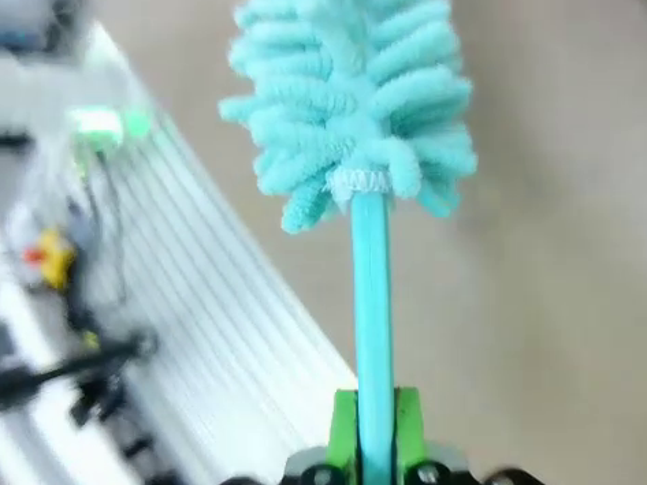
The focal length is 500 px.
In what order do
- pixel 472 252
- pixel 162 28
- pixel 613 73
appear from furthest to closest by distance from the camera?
pixel 162 28 > pixel 472 252 > pixel 613 73

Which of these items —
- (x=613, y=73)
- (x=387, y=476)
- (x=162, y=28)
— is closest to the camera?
(x=387, y=476)

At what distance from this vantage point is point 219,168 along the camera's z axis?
527 mm

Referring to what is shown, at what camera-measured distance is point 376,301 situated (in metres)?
0.12

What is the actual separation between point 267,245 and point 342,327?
113 millimetres

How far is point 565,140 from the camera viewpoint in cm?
33.8

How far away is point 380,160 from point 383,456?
74 mm

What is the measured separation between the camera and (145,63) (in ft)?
1.91

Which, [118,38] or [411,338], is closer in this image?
[411,338]

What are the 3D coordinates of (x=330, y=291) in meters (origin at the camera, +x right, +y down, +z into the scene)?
(0.006, 0.046, 0.467)

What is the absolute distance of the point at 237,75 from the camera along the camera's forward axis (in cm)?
50.0

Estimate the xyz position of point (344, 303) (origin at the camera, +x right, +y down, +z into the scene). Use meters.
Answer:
(0.019, 0.057, 0.460)

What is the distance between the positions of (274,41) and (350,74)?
0.99 inches

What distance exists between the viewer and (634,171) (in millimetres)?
313

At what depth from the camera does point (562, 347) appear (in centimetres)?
35.4

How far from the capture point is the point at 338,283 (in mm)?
461

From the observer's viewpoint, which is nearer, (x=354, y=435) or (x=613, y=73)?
(x=354, y=435)

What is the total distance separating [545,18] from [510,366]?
11.06 inches

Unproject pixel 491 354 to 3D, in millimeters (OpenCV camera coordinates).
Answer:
(138, 91, 388)

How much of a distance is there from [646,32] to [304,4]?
311 mm

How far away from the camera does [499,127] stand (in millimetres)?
365

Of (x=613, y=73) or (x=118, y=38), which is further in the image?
(x=118, y=38)

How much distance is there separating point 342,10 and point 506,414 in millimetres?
366
